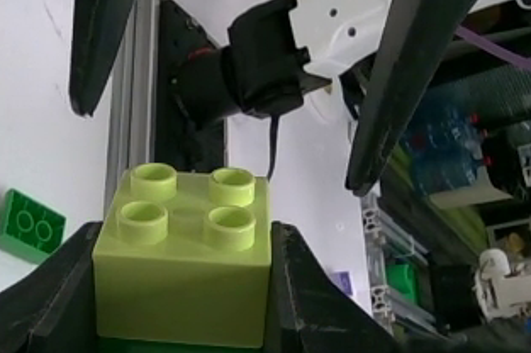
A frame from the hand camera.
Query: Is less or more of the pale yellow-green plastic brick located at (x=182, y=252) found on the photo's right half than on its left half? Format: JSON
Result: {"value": "less"}
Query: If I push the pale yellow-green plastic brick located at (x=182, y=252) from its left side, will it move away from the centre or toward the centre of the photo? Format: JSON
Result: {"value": "toward the centre"}
